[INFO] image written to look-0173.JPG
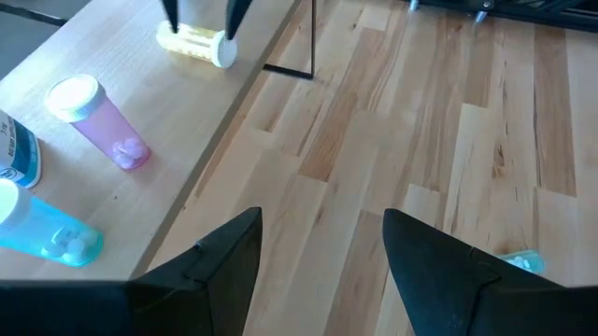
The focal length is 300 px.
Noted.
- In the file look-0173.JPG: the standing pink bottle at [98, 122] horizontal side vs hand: Left
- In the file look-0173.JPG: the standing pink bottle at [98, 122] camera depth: 162mm
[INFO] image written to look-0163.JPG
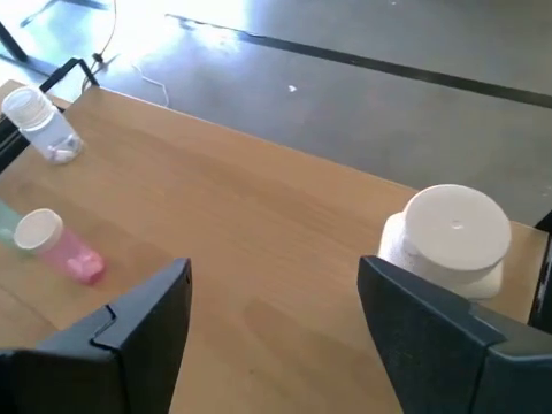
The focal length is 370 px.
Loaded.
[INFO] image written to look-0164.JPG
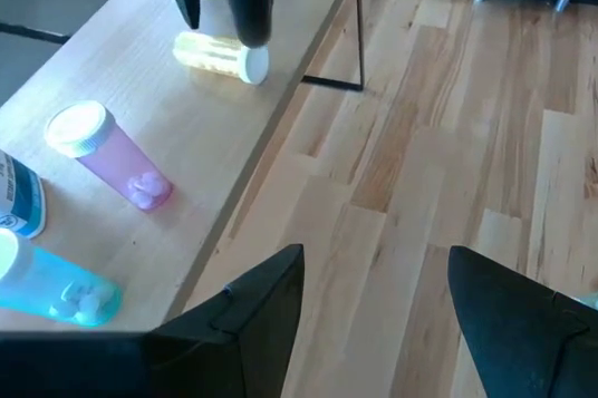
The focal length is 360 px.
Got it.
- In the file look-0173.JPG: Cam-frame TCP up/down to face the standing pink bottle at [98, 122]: Up
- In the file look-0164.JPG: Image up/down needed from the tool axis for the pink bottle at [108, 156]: Up
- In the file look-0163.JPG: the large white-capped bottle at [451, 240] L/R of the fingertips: Right
